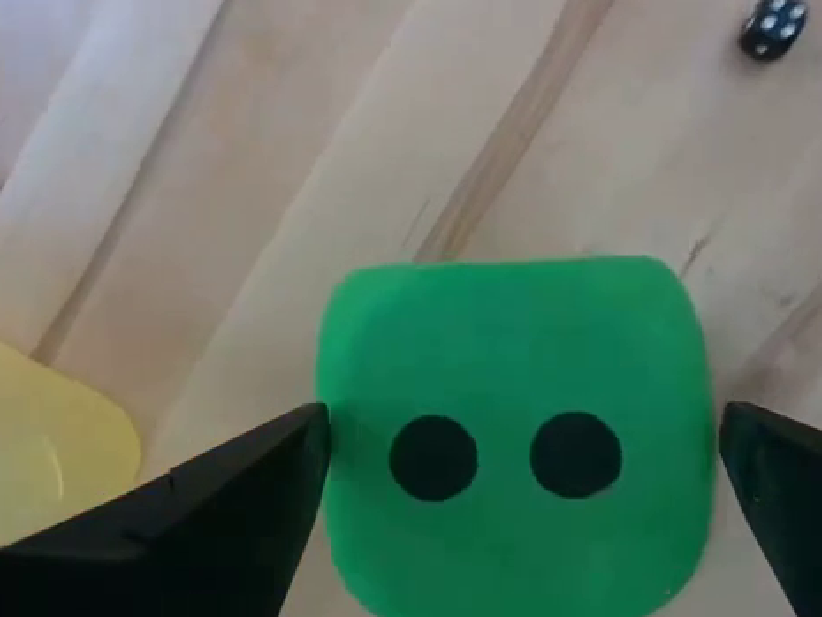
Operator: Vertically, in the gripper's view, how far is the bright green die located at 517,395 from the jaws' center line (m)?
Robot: Up 0.006 meters.
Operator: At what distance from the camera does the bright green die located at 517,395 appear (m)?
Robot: 0.108 meters.
